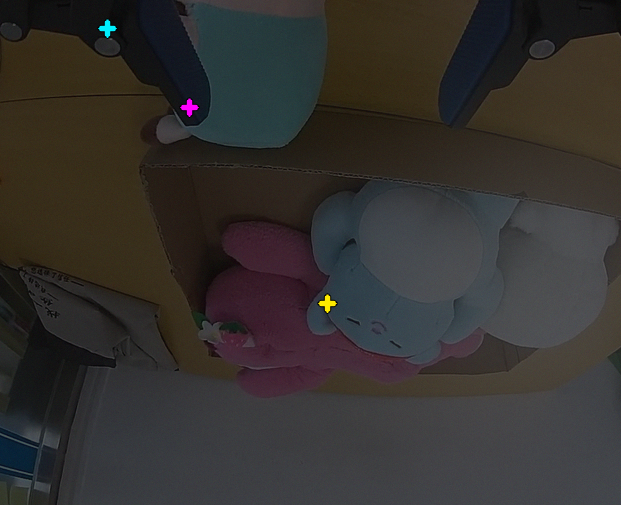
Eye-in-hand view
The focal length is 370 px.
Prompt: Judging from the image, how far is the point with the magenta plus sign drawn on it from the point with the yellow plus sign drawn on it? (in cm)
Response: approx 25.2 centimeters

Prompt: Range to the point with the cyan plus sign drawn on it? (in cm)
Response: 6.2 centimeters from the camera.

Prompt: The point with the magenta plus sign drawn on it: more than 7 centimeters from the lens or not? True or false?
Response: True.

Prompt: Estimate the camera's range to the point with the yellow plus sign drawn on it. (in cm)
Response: The depth is 33.0 centimeters.

